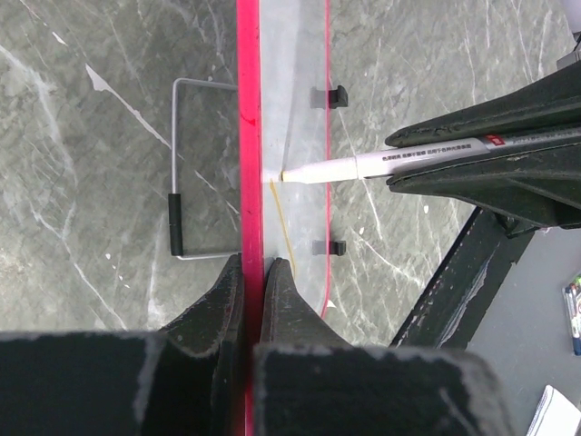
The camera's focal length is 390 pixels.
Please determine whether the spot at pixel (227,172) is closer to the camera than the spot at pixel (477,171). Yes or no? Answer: no
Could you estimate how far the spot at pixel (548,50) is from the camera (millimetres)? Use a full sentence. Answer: The distance between the camera and the spot at pixel (548,50) comes out to 612 millimeters.
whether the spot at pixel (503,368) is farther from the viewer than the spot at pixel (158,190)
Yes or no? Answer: yes
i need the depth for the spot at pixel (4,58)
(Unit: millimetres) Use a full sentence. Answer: The spot at pixel (4,58) appears at a camera distance of 266 millimeters.
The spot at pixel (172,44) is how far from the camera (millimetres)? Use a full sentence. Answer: The spot at pixel (172,44) is at a depth of 324 millimeters.
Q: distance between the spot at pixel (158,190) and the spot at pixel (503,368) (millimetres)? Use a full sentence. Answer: As the crow flies, the spot at pixel (158,190) to the spot at pixel (503,368) is 581 millimeters.
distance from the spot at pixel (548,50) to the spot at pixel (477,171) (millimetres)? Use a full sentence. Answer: The straight-line distance between the spot at pixel (548,50) and the spot at pixel (477,171) is 634 millimeters.
